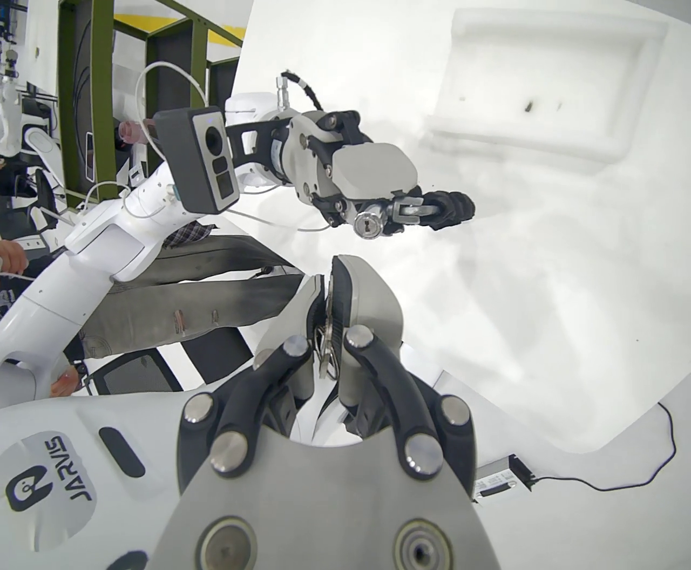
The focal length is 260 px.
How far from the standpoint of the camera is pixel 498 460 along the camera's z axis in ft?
3.495

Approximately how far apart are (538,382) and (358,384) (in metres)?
0.480

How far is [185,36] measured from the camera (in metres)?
0.904

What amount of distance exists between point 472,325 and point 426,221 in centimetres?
34.8

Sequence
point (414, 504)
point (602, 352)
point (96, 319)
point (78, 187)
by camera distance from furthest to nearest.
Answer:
point (78, 187) > point (96, 319) > point (602, 352) > point (414, 504)

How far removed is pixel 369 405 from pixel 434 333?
443 mm

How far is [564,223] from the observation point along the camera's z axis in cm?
34.7

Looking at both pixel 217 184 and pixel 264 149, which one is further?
pixel 264 149

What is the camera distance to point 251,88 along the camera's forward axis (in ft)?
1.925

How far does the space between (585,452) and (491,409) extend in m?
0.777

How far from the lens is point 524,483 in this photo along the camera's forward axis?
3.161 ft

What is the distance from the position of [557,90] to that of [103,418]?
2.274 ft

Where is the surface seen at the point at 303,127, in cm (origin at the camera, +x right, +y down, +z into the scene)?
(-2.2, -11.7, 20.0)

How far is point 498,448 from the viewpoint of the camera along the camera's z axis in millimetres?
1060

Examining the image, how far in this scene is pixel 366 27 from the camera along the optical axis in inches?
16.87

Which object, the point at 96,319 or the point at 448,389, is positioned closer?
the point at 96,319

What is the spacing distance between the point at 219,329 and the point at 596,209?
1221 mm

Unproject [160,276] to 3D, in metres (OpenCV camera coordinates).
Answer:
(-0.523, 0.002, 0.788)

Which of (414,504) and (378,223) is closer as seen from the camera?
(414,504)

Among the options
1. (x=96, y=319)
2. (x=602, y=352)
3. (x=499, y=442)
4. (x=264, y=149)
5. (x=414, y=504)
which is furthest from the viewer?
(x=499, y=442)

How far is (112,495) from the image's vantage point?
20.2cm

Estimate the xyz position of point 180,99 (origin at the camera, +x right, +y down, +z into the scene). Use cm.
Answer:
(-60.9, -71.8, 100.9)

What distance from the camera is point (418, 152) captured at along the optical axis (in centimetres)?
43.4
